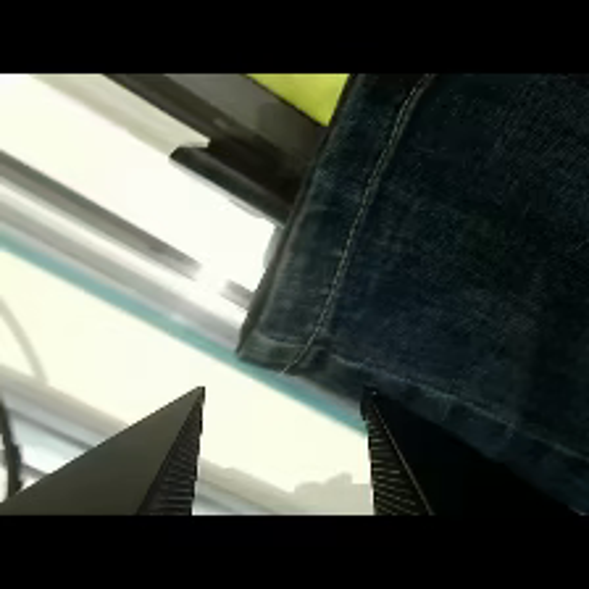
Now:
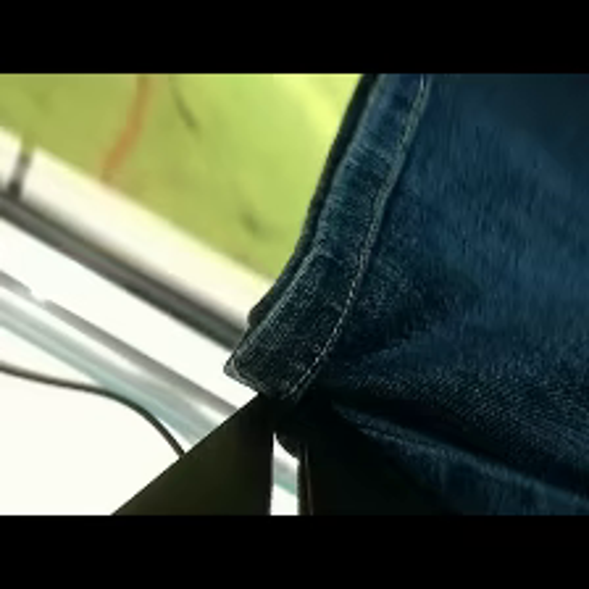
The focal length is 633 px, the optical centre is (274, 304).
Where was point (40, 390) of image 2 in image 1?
out of view
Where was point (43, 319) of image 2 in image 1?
out of view
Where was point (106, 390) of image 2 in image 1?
out of view
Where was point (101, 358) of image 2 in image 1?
out of view
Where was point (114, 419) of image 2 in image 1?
out of view
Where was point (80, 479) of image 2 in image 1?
out of view
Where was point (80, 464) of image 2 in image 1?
out of view
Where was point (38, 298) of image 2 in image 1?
out of view
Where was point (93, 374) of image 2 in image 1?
out of view
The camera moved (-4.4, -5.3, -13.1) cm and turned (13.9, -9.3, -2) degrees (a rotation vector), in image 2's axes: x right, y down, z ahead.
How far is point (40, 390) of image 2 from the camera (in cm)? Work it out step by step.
Same point in image 1: out of view, so can't triangulate
Estimated depth ≈ 37.6 cm
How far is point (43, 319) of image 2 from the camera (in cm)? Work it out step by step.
Same point in image 1: out of view, so can't triangulate
Estimated depth ≈ 36.4 cm
